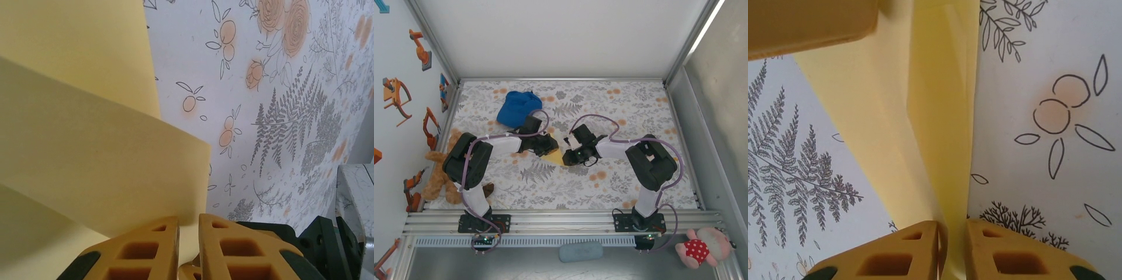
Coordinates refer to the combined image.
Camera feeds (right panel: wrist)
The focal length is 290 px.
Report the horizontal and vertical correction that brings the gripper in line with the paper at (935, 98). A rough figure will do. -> 1 cm to the left / 4 cm up
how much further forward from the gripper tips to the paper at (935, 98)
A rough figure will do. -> 2 cm
